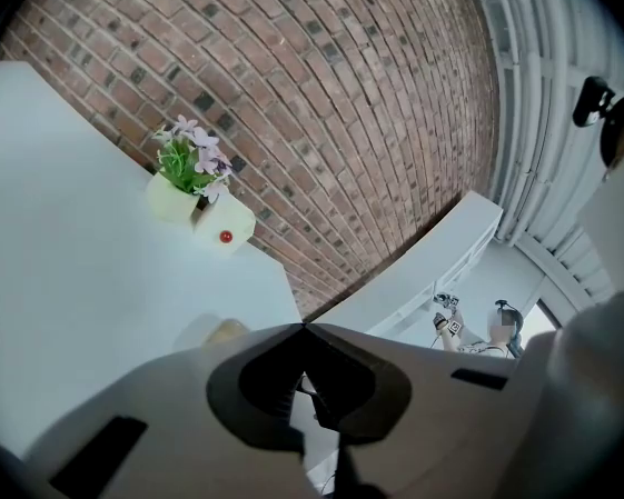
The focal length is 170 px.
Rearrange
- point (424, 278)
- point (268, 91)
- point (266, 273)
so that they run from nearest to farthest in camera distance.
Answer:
point (268, 91), point (266, 273), point (424, 278)

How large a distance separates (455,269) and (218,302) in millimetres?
1181

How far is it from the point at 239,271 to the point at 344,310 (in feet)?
2.43

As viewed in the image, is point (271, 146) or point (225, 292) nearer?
point (225, 292)

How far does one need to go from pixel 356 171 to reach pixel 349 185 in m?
0.05

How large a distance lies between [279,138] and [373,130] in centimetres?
31.0

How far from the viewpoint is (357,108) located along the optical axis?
0.40m

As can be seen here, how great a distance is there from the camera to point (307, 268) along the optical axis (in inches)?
30.44

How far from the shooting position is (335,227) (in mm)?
674

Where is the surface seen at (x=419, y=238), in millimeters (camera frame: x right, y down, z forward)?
(720, -69, 1012)

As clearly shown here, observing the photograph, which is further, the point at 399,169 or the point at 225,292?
the point at 399,169

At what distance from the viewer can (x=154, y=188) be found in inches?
9.50

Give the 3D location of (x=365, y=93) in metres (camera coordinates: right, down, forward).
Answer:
(0.162, -0.459, 0.372)

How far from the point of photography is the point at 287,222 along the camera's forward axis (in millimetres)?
573

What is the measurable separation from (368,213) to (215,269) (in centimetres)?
61.3

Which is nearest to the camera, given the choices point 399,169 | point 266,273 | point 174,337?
point 174,337

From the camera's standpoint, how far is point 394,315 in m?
0.81

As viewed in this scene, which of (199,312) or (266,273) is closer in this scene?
(199,312)

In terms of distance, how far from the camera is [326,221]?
63.7 centimetres

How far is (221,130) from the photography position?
12.71 inches

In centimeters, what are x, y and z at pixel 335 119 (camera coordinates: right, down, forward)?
(6.9, -37.3, 40.3)

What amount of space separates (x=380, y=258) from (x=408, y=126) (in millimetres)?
705

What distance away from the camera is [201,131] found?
0.24m
